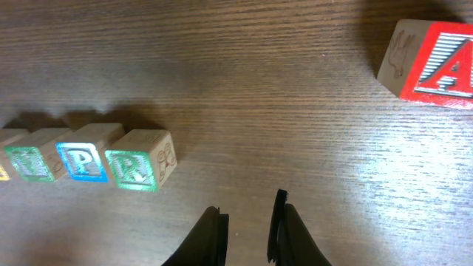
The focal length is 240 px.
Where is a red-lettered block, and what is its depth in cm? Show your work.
Pixel: (426, 73)
Endpoints: (424, 103), (431, 22)
Apparent size = sqrt((431 - 424)**2 + (103 - 22)**2) = 81 px
Real size ~ 3.2 cm
Depth = focal length * real size / apparent size = 240 * 3.2 / 81 = 9.5 cm
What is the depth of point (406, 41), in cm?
10.0
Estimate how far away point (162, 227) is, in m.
0.218
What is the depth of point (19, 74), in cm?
17.3
